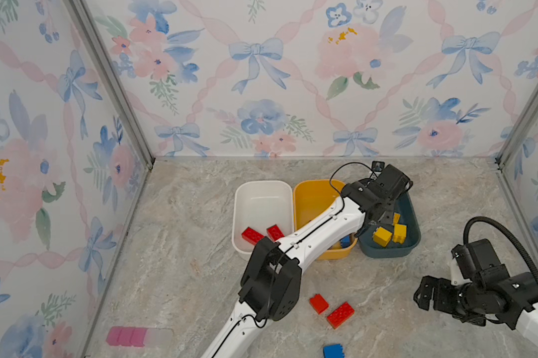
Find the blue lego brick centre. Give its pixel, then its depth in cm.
(334, 353), 84.4 cm
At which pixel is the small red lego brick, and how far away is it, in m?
(319, 304), 0.913 m
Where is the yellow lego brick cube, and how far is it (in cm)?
(382, 237), 101.2 cm
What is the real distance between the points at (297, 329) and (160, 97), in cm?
75.7
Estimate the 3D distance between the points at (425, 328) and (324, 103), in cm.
67.4
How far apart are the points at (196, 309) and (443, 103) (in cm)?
89.9
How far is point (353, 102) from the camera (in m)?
1.104
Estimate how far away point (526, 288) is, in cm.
56.0
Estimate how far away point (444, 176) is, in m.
1.193
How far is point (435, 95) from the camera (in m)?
1.086
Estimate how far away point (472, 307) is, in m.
0.661
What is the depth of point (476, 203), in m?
1.124
